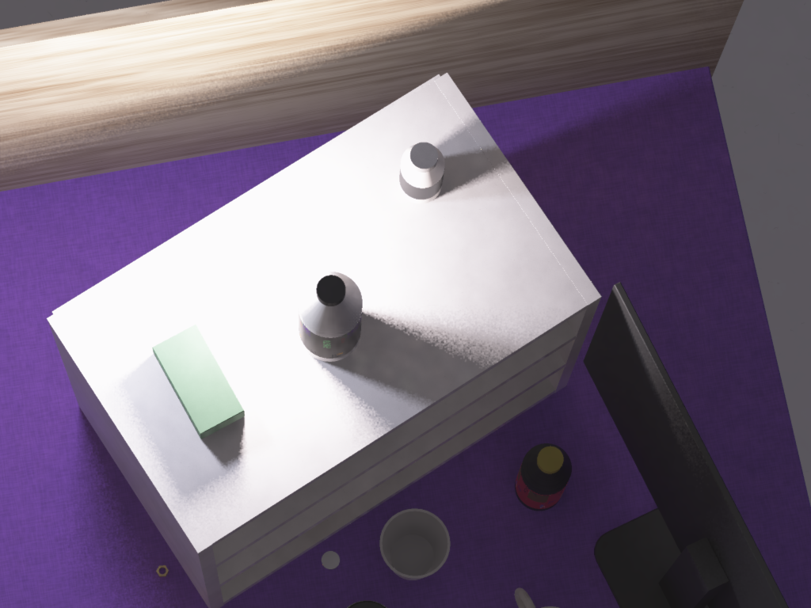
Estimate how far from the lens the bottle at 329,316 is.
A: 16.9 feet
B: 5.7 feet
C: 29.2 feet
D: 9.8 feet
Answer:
D
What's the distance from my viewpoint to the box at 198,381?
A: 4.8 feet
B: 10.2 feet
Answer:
B
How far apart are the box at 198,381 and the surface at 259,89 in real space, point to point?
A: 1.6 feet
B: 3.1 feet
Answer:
A
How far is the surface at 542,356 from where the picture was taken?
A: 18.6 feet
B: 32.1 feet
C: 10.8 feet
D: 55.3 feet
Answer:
C
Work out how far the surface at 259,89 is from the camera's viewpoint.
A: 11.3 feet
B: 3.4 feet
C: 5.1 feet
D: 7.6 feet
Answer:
A
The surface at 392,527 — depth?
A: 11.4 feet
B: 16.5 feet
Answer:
A
